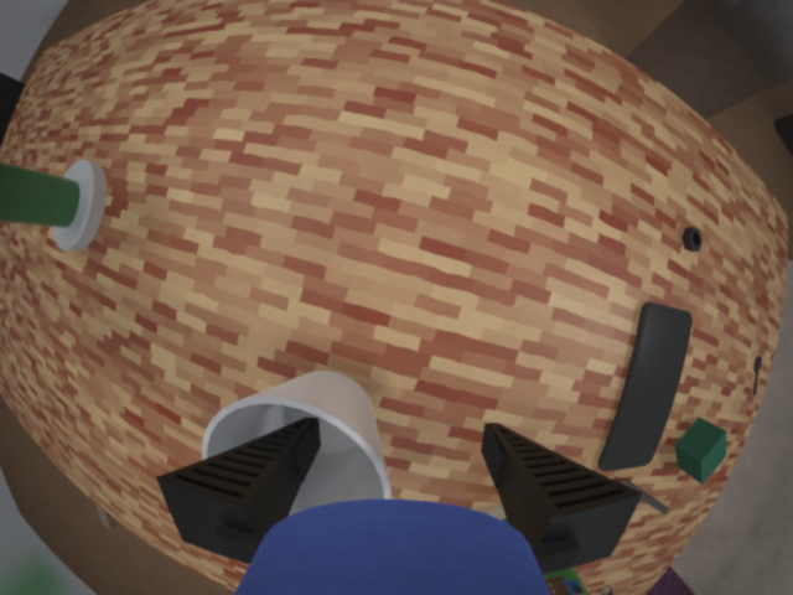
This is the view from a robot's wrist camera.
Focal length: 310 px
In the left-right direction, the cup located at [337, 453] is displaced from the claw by 4 centimetres left.
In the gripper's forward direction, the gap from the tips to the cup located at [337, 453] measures 5 centimetres.
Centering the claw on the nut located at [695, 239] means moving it 26 centimetres right and 11 centimetres up.
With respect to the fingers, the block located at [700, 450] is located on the right.
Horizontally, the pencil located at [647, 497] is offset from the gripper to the right.
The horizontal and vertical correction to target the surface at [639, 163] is 19 centimetres right and 17 centimetres up.
